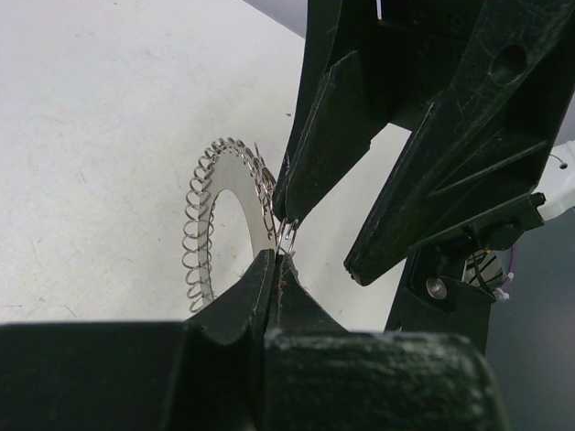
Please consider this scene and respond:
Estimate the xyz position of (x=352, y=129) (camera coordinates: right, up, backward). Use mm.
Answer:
(26, 35, -145)

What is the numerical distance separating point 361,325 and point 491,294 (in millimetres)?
205

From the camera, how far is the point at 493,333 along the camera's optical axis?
45.7 cm

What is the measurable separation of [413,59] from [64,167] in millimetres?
381

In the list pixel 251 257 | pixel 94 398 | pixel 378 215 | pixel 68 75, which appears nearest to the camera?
pixel 94 398

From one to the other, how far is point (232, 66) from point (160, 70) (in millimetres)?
107

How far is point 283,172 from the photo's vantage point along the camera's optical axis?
14.3 cm

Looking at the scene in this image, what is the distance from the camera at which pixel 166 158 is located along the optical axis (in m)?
0.430

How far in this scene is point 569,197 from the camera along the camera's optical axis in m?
0.348

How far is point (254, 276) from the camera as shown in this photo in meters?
0.111

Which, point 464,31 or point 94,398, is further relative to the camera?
point 464,31

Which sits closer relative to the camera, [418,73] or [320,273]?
[418,73]

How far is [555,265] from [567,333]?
10.9cm

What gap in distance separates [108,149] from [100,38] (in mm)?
190

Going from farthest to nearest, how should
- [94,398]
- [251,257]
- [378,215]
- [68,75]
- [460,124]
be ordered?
[68,75] > [251,257] > [378,215] > [460,124] > [94,398]

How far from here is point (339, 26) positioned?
12.2cm

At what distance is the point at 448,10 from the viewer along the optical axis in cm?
11.8

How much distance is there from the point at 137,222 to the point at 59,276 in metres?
0.088

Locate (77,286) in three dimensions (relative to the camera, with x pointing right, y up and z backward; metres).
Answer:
(-0.197, -0.067, -0.333)

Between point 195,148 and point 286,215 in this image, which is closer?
point 286,215

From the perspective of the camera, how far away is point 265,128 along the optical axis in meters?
0.504

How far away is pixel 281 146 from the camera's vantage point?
497mm

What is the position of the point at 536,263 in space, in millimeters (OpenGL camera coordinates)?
(383, -73, -548)
